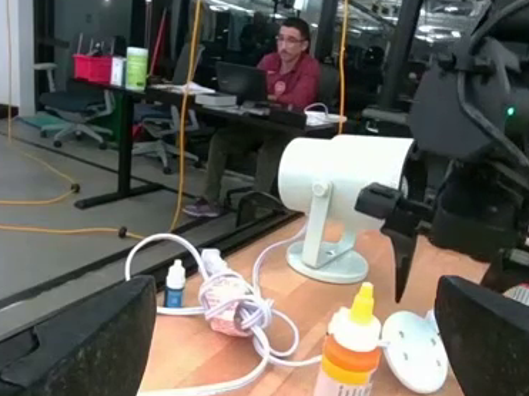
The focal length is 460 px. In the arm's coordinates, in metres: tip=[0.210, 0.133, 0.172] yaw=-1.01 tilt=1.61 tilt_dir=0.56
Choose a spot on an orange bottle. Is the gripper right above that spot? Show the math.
Orange bottle: at (347, 369)
Going straight down, the gripper lands: below the picture
Error right in the picture: about 0.064 m
Error up in the picture: about 0.143 m
Picture right, in the arm's axes = (cos(yaw), sin(yaw)) = (cos(-1.01), sin(-1.01)) = (0.532, -0.847)
Picture up, in the arm's axes = (-sin(yaw), cos(yaw)) = (0.847, 0.532)
Move = error right * picture right + error up * picture up = 0.064 * (0.532, -0.847) + 0.143 * (0.847, 0.532) = (0.155, 0.022) m
New position = tip + move = (0.210, 0.133) + (0.155, 0.022) = (0.365, 0.155) m
Distance to move = sqrt(0.155^2 + 0.022^2) = 0.157 m
Lined up (within 0.02 m)? 0.157 >= 0.02, so no
